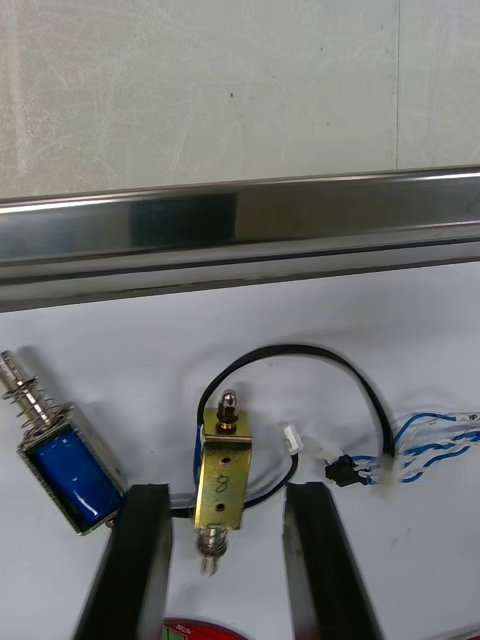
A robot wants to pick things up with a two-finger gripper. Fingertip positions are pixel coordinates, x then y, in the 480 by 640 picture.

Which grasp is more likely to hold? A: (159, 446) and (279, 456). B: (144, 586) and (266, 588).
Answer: A

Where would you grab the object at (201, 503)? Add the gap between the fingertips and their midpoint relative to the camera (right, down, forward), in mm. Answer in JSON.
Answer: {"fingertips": [[156, 487], [275, 487]], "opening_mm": 36, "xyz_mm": [-4, 54, 119]}

